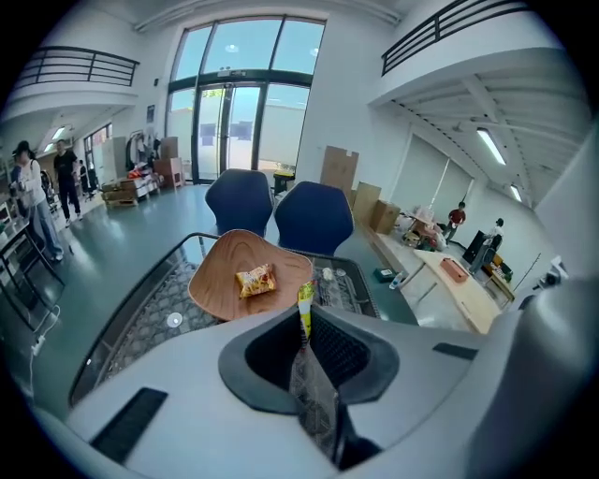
> Need the closer of the spot at column 332, row 124 and the bowl at column 225, row 280 to the camera.
bowl at column 225, row 280
> what depth is the spot at column 381, row 195 at
(in feet) Just the number.
10.2
> Estimate depth: the spot at column 231, row 148. (in feet) Just the number.
8.9
